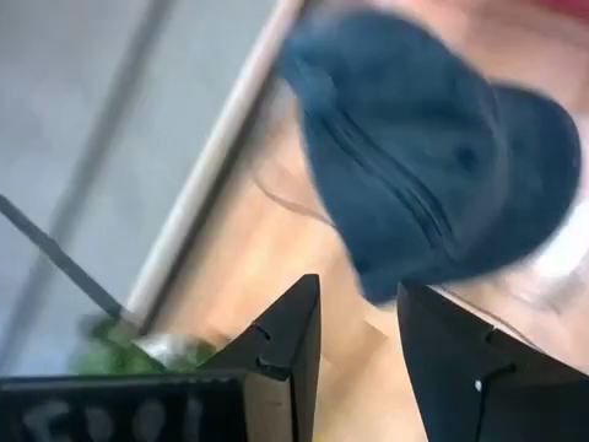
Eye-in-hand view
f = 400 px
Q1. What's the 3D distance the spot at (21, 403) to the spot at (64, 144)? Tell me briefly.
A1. From the spot at (21, 403) to the spot at (64, 144) it is 189.5 cm.

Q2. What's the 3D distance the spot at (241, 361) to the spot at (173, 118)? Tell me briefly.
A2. From the spot at (241, 361) to the spot at (173, 118) it is 149.5 cm.

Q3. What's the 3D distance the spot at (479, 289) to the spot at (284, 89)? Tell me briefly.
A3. From the spot at (479, 289) to the spot at (284, 89) it is 25.1 cm.

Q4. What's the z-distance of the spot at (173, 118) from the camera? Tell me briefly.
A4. The spot at (173, 118) appears at a camera distance of 144.5 cm.

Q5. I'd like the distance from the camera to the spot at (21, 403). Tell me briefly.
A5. From where the picture was taken, the spot at (21, 403) is about 3.7 cm away.

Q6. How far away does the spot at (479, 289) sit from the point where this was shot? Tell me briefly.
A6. From the lens, the spot at (479, 289) is about 30.9 cm away.

